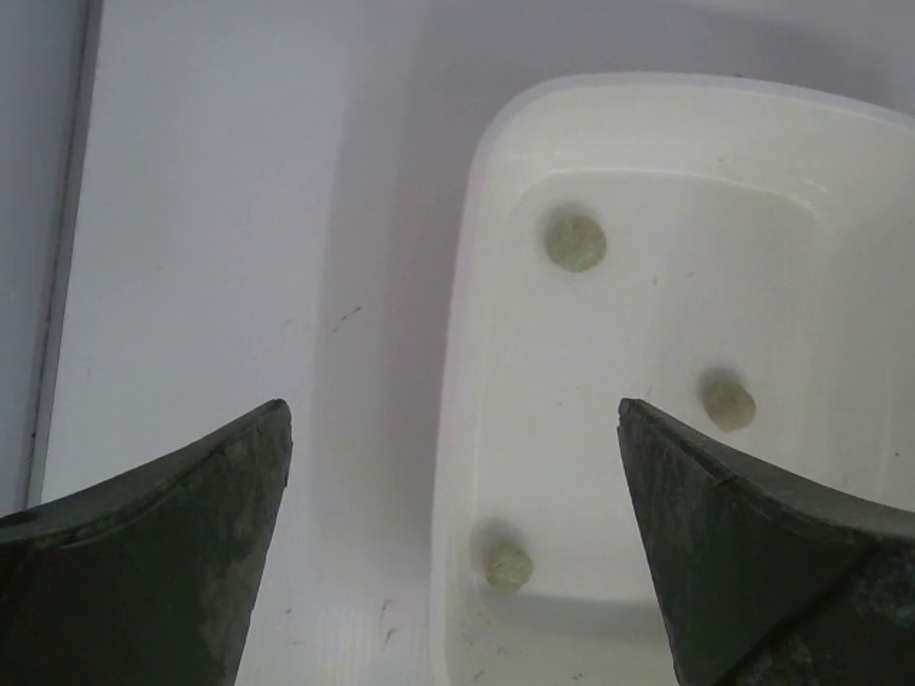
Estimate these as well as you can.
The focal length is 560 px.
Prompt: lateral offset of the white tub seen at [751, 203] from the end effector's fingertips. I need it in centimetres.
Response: Relative to the jaws, the side-to-side position of the white tub is 19.2 cm to the right.

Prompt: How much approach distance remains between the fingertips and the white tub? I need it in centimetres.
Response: Depth-wise, along the approach, the white tub lies in front of the fingers by 21.8 cm.

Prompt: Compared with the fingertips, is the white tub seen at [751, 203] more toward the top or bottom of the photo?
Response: The white tub seen at [751, 203] is closer to the top edge than the fingertips.

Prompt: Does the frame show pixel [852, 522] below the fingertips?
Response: Yes.

